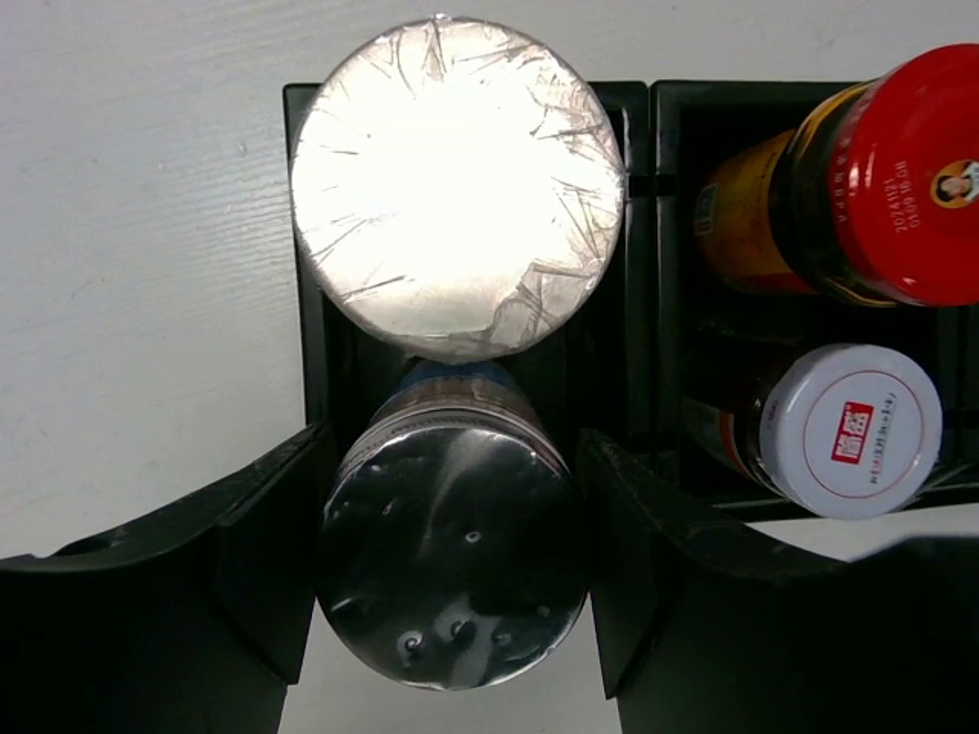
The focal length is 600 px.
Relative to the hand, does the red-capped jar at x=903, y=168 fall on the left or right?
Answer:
right
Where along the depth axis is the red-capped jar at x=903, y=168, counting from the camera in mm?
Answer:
150mm
